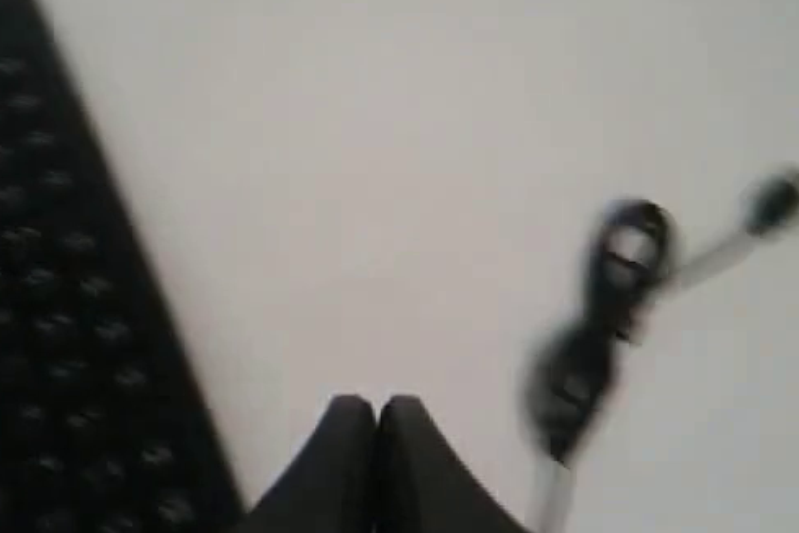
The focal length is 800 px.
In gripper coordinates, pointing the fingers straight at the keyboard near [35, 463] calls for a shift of 113 millimetres left and 84 millimetres down.
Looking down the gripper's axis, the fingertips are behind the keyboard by 137 millimetres.
